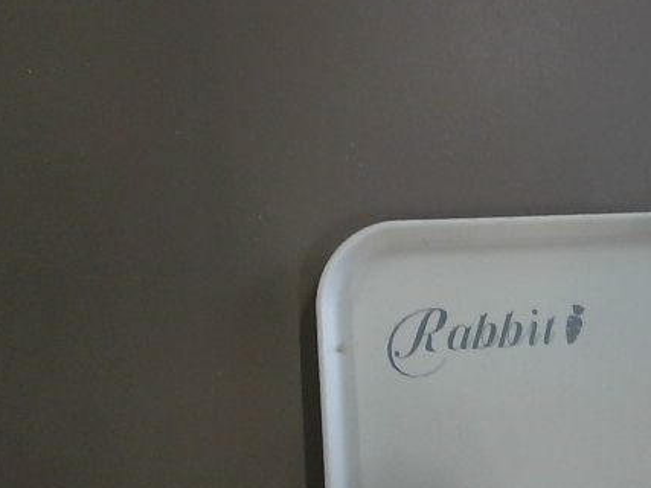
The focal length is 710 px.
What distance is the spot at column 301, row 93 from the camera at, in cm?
33.3 cm.
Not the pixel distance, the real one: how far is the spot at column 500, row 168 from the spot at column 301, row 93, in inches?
4.0 in.
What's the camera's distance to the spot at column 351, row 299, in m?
0.310 m.
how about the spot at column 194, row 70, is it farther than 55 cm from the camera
Nope.
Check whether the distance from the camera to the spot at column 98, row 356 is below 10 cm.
Nope.
